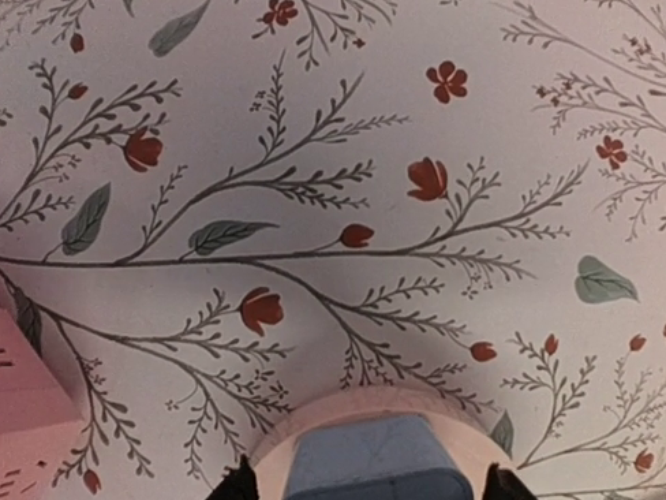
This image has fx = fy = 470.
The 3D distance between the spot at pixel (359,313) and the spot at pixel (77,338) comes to 4.3 inches.
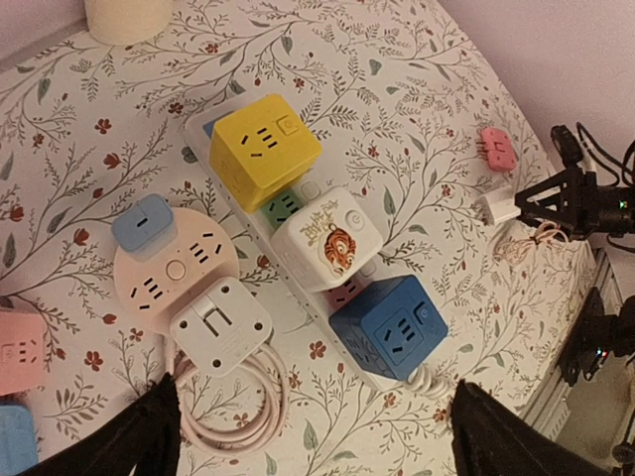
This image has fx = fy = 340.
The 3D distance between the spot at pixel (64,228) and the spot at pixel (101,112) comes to 4.6 inches.
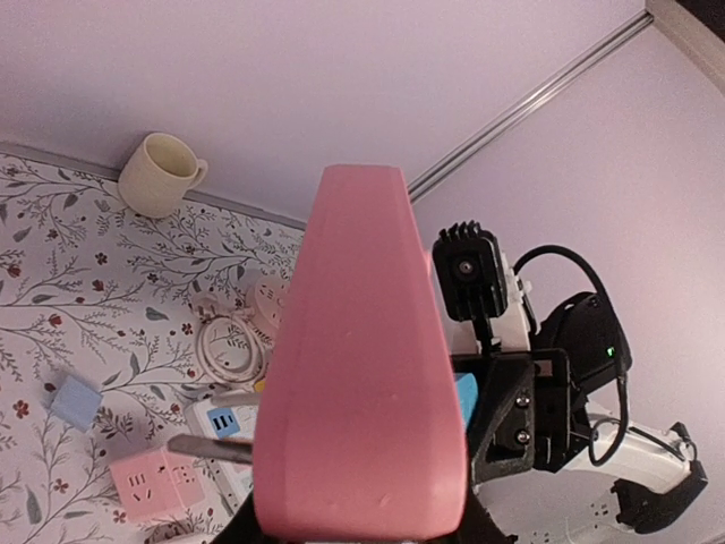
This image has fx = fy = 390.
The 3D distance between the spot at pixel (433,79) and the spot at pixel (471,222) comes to 20.8 inches.
